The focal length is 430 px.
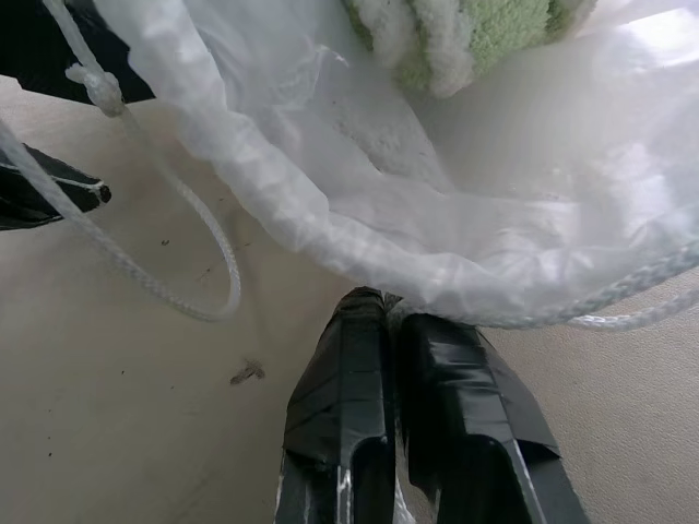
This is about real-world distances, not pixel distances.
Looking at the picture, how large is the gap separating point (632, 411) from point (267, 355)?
90mm

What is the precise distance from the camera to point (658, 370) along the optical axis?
106 mm

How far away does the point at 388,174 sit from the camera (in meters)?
0.12

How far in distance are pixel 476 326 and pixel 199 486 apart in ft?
0.22

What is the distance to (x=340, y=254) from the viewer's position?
0.246 feet

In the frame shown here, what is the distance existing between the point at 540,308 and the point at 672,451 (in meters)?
0.06

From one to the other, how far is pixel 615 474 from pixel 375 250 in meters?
0.08

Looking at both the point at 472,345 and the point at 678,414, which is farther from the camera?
the point at 678,414

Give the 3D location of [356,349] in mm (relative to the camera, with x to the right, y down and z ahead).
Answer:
(3, 14, 66)

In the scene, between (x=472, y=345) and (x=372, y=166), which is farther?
(x=372, y=166)

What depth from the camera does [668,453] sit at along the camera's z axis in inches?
3.79

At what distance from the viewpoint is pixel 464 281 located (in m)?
0.07

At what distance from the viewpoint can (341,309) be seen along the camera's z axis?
75 millimetres

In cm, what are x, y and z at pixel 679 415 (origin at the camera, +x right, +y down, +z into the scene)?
(8.2, 3.7, 10.1)

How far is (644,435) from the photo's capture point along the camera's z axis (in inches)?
3.89

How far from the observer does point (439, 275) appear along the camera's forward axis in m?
0.07
